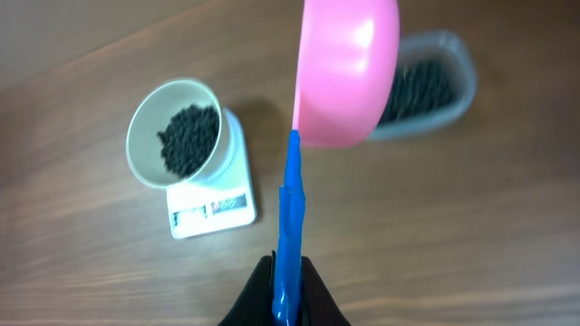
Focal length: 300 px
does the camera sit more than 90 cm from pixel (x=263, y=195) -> no
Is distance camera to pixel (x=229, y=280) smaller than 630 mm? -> yes
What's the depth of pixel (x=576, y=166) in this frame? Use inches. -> Close to 14.3 in.
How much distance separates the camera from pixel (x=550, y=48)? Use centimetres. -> It's 39.9 cm away.
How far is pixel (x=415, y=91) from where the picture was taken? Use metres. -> The camera is 0.408 m from pixel (x=415, y=91).
